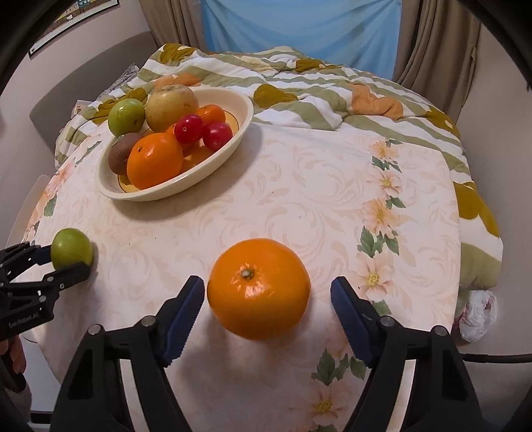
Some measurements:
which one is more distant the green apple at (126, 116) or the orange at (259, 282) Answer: The green apple
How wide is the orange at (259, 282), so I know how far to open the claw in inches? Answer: 2.1 inches
